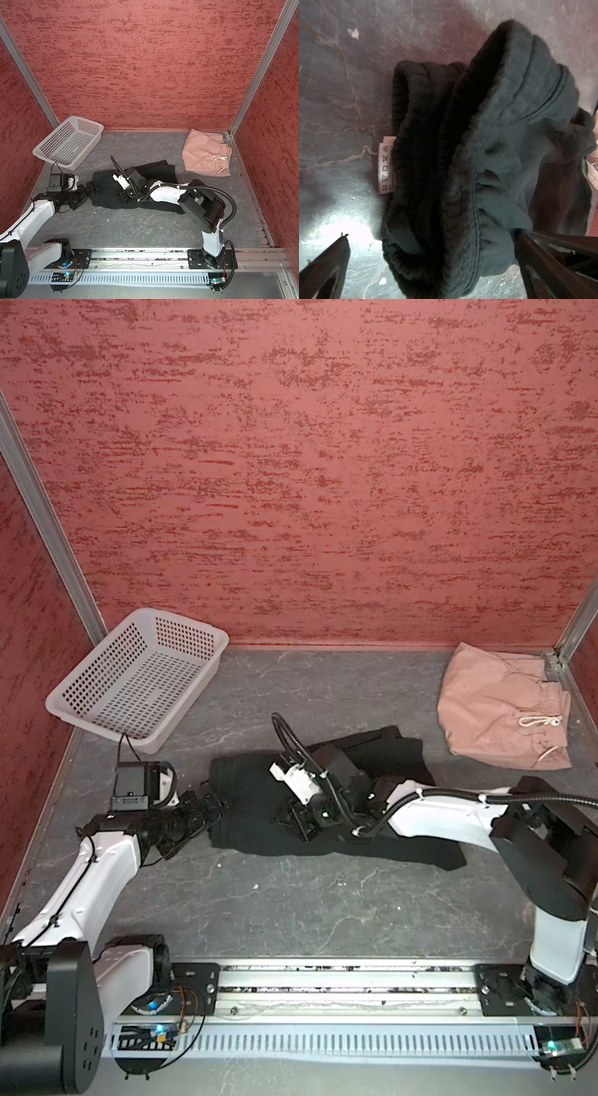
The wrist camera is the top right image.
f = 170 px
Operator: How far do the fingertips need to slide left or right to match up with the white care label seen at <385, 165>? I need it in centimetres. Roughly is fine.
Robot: Left by 4 centimetres
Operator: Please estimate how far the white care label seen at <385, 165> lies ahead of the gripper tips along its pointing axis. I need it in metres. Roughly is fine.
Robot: 0.05 metres
